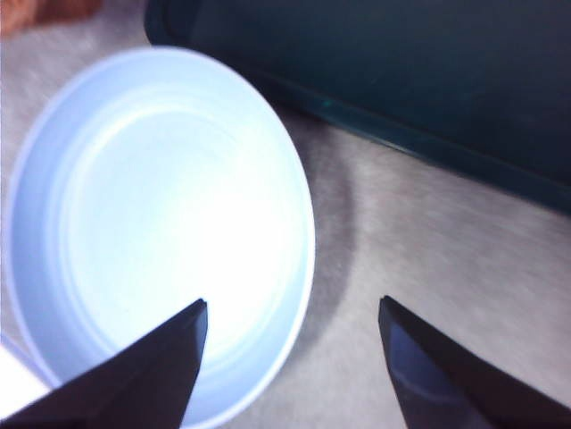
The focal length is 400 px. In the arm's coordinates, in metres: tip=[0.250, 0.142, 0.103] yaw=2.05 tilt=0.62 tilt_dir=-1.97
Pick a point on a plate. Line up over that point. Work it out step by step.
Plate: pixel (81, 161)
Spot straight below the gripper: (357, 289)
Error right in the picture ~ -0.170 m
Error up in the picture ~ 0.070 m
Picture right, in the arm's axes = (cos(yaw), sin(yaw)) = (cos(2.05), sin(2.05)) = (-0.461, 0.887)
Picture up, in the arm's axes = (-sin(yaw), cos(yaw)) = (-0.887, -0.461)
Move = error right * picture right + error up * picture up = -0.170 * (-0.461, 0.887) + 0.070 * (-0.887, -0.461) = (0.016, -0.183) m
Goal = tip + move = (0.250, 0.142) + (0.016, -0.183) = (0.266, -0.041) m
Distance to move = sqrt(0.016**2 + (-0.183)**2) = 0.184 m
Already lined up (within 0.02 m)? 0.184 >= 0.02, so no
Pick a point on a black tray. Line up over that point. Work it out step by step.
Black tray: pixel (428, 80)
Spot straight below the gripper: (357, 289)
Error right in the picture ~ 0.034 m
Error up in the picture ~ 0.094 m
Picture right, in the arm's axes = (cos(yaw), sin(yaw)) = (cos(2.05), sin(2.05)) = (-0.461, 0.887)
Picture up, in the arm's axes = (-sin(yaw), cos(yaw)) = (-0.887, -0.461)
Move = error right * picture right + error up * picture up = 0.034 * (-0.461, 0.887) + 0.094 * (-0.887, -0.461) = (-0.099, -0.013) m
Goal = tip + move = (0.250, 0.142) + (-0.099, -0.013) = (0.151, 0.129) m
Distance to move = sqrt((-0.099)**2 + (-0.013)**2) = 0.100 m
Already lined up (within 0.02 m)? 0.100 >= 0.02, so no
